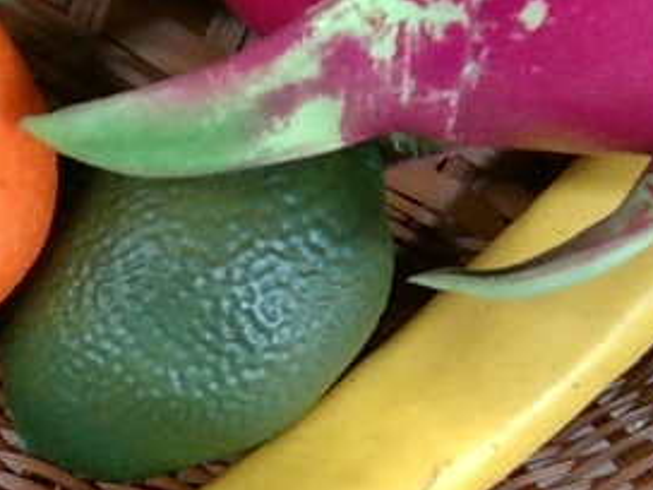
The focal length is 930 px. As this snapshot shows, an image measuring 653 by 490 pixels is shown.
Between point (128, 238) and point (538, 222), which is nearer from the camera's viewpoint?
point (128, 238)

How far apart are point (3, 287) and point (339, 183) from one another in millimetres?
62

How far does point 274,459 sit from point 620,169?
0.282 feet

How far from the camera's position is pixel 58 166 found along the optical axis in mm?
159

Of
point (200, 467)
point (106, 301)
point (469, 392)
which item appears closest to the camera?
point (106, 301)

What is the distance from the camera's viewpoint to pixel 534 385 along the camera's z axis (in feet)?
0.594

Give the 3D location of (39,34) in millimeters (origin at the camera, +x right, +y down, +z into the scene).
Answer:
(-62, -46, 197)

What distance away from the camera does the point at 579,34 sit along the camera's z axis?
0.120 meters

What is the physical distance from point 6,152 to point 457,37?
2.81 inches

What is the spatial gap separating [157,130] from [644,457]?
5.59 inches

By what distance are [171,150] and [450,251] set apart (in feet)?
0.342

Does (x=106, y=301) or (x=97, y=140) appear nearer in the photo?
(x=97, y=140)

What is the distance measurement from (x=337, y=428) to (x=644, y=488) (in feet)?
0.257

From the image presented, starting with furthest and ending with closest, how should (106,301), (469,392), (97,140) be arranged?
(469,392)
(106,301)
(97,140)

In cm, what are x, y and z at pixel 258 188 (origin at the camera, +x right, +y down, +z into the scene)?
(-1.2, -1.0, 16.2)

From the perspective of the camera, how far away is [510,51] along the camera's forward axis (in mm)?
124

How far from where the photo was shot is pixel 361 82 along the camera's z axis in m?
0.129

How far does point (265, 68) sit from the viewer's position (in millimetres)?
127

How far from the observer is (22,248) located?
151mm

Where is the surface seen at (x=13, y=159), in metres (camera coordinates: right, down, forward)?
(-0.050, -0.014, 0.145)

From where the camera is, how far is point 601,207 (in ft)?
0.614

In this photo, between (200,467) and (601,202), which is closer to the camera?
(601,202)

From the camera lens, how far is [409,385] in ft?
0.596
